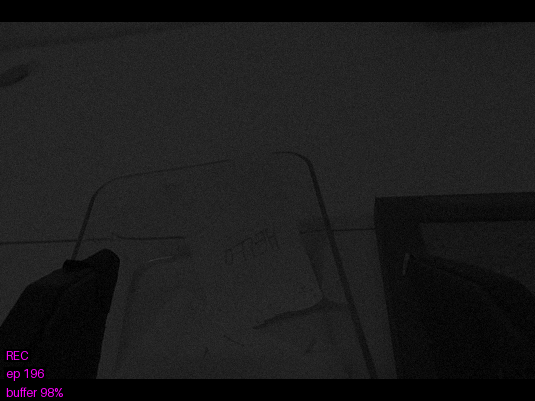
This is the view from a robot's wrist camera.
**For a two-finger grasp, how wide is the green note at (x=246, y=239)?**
Approx. 5.4 cm

